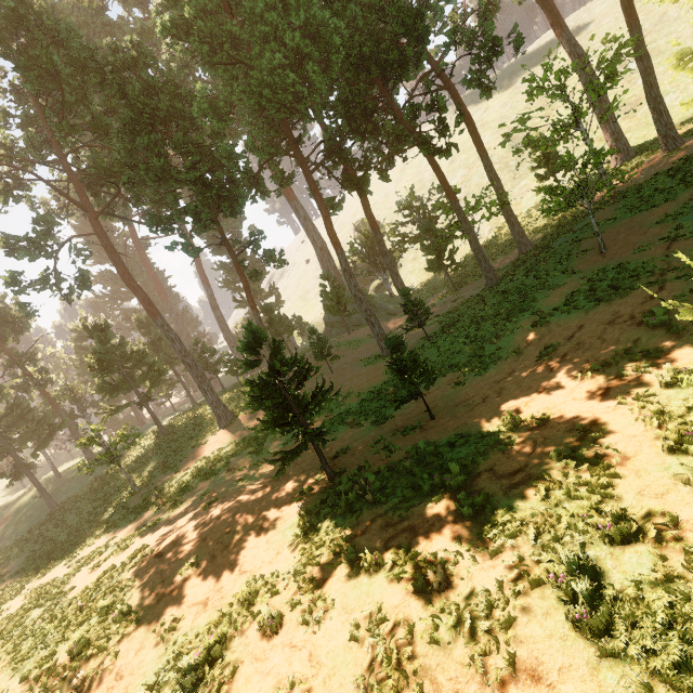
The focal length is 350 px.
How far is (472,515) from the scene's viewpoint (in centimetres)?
752

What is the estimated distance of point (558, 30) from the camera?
25578mm

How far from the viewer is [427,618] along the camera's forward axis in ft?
19.7

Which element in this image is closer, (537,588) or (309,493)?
(537,588)

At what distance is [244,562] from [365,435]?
262 inches

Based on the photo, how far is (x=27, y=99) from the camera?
2664 cm

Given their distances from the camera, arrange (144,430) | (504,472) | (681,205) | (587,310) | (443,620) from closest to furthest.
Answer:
(443,620), (504,472), (587,310), (681,205), (144,430)

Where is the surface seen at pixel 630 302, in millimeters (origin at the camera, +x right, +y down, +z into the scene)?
(10645, -1642, 12977)

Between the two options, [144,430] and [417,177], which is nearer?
[144,430]

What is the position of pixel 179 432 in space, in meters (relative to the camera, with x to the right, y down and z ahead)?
(-13.75, 7.07, 28.47)

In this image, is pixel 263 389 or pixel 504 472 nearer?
pixel 504 472

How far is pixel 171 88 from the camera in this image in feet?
67.9

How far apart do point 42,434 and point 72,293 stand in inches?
545

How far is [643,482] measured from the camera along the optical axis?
619 cm

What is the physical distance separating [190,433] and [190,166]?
62.1 feet

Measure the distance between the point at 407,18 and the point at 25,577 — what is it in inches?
1421

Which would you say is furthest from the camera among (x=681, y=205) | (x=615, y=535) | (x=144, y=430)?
(x=144, y=430)

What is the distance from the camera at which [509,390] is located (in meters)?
12.4

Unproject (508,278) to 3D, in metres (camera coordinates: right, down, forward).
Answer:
(10.18, -4.25, 21.78)

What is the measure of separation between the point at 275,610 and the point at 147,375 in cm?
2534

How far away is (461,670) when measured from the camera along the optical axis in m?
5.13

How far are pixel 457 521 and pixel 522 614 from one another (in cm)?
236

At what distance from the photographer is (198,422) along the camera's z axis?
2833cm
